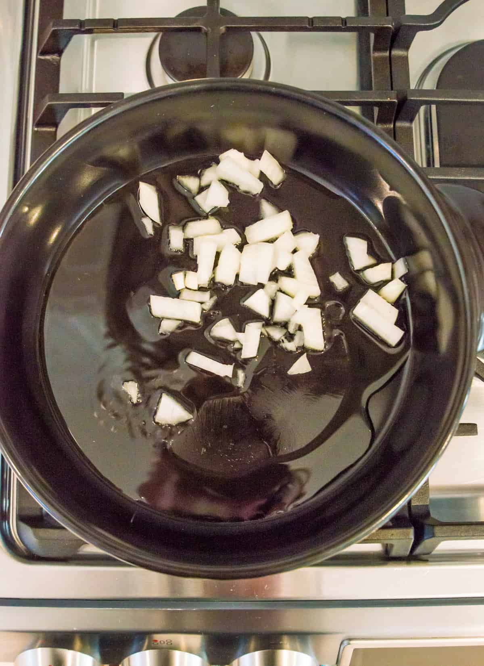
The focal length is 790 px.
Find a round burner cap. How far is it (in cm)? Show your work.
Pixel: (194, 51)
Opposite edges: (159, 51), (253, 49)
Size in pixels = sqrt((253 - 159)^2 + (51 - 49)^2) = 94 px
Actual size ≈ 5.4 cm
Depth = focal length * actual size / size in pixels = 790 * 5.4 / 94 = 45.4 cm
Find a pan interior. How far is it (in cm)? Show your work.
Pixel: (228, 421)
Opposite edges: (49, 291), (379, 437)
Size in pixels = sqrt((379 - 49)^2 + (437 - 291)^2) = 361 px
Actual size ≈ 20.4 cm
Depth = focal length * actual size / size in pixels = 790 * 20.4 / 361 = 44.6 cm
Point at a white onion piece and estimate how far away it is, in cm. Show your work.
Pixel: (377, 324)
Opposite edges: (355, 306), (399, 340)
Size in pixels = sqrt((399 - 355)^2 + (340 - 306)^2) = 56 px
Actual size ≈ 3.1 cm
Depth = focal length * actual size / size in pixels = 790 * 3.1 / 56 = 43.7 cm
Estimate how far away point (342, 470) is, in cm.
44.3
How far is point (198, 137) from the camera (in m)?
0.458
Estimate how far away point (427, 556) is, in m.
0.436
